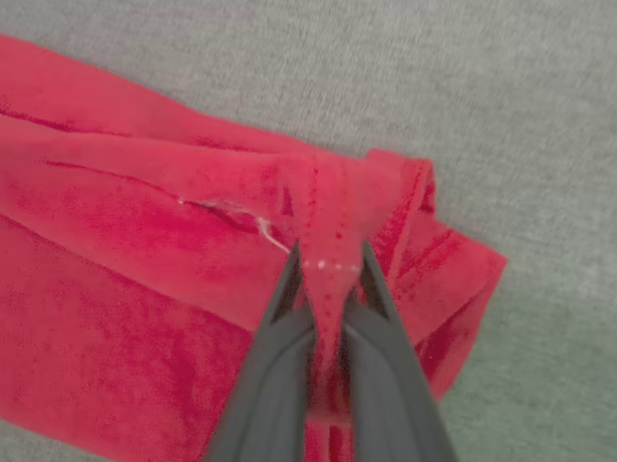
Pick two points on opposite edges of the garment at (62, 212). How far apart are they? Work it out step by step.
Actual size ~ 12.5 cm
Endpoints: (2, 418), (104, 72)
Size in the image = sqrt((104 - 2)**2 + (418 - 72)**2) = 361 px
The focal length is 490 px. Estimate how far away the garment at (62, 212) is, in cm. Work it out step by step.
Depth = focal length * actual size / size in the image = 490 * 12.5 / 361 = 17.0 cm
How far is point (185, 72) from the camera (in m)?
0.20
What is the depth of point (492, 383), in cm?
14.9
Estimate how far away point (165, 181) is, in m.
0.16
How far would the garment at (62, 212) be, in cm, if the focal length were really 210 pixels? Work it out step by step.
Depth = focal length * actual size / size in the image = 210 * 12.5 / 361 = 7.3 cm
